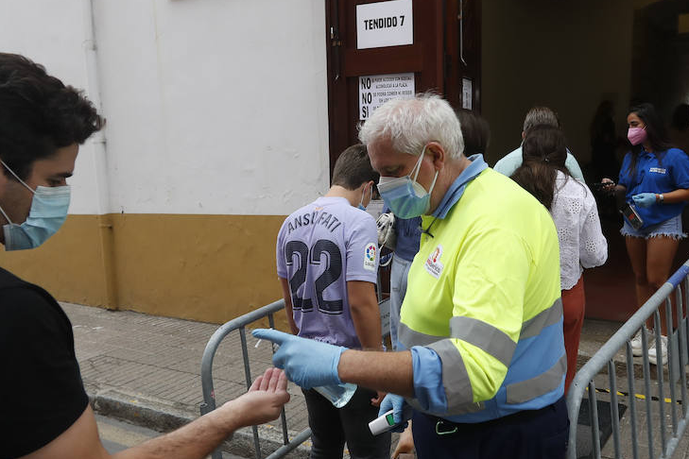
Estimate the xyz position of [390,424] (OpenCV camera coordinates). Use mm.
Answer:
(161, 652, 2216)

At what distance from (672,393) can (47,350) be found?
271 cm

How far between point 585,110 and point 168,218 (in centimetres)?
697

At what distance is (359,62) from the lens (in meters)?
5.31

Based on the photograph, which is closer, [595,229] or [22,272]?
[595,229]

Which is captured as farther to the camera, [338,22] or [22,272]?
[22,272]

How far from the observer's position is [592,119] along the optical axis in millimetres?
10382

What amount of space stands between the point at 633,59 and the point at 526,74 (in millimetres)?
2657

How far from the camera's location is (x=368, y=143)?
196 cm

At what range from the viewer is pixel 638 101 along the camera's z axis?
1048 cm

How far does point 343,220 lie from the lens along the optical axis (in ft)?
8.92

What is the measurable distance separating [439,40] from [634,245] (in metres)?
2.14

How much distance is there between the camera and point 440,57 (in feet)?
16.1

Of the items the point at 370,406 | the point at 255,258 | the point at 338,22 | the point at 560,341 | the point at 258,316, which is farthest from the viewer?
the point at 255,258

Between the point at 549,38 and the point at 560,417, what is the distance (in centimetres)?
904

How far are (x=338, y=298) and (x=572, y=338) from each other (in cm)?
181

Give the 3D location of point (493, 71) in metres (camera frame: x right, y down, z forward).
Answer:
(1.73, -1.83, 7.45)

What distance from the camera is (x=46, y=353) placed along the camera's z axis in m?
1.21

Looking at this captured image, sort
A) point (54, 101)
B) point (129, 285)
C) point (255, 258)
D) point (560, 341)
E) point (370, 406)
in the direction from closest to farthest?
point (54, 101) < point (560, 341) < point (370, 406) < point (255, 258) < point (129, 285)

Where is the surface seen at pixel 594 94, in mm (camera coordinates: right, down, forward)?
(4084, -2202, 10408)

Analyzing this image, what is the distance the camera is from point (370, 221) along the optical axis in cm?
274

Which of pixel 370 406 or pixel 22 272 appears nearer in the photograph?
pixel 370 406

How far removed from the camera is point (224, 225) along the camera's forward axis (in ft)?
21.4
